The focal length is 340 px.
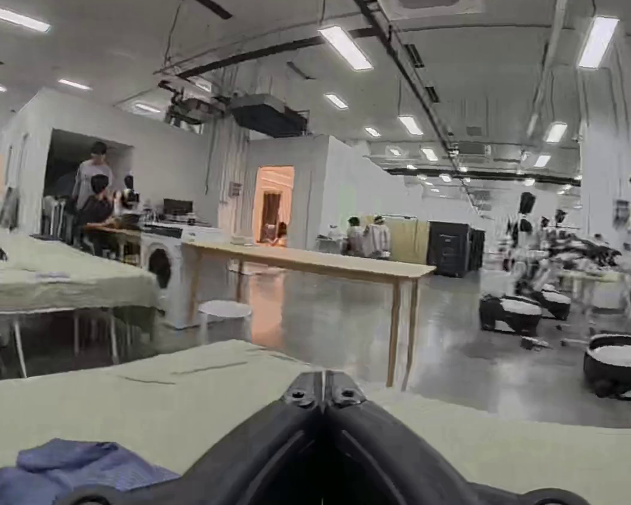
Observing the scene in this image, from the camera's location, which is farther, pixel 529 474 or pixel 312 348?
pixel 312 348

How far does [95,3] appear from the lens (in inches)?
187.95

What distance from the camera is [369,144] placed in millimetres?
8638

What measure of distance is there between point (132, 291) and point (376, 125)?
8089 millimetres

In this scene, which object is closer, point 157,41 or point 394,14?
point 394,14

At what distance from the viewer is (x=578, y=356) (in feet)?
7.845

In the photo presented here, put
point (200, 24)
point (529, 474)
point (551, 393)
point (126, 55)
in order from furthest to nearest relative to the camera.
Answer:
point (126, 55) → point (200, 24) → point (551, 393) → point (529, 474)

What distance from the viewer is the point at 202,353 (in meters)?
1.122

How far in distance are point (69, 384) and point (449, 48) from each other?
25.845 feet

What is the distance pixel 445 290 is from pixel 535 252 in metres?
3.137

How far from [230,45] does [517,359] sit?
7.738 metres

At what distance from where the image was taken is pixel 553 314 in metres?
3.736

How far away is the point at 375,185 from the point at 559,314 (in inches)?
224.23

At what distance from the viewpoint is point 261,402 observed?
2.774ft

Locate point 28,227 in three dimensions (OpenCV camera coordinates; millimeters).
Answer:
(-5385, -387, 4875)

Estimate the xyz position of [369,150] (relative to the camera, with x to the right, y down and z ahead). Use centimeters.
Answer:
(144.7, -271.0, 867.6)

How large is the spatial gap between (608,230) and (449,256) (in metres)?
3.788

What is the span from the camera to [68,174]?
5966mm

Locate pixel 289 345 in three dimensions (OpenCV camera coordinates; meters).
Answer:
(-0.220, 0.797, 2.816)

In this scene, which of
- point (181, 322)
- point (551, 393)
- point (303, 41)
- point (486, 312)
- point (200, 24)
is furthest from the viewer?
point (200, 24)

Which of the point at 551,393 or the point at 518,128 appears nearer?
the point at 551,393

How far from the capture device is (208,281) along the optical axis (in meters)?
2.707

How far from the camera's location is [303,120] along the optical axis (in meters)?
7.214
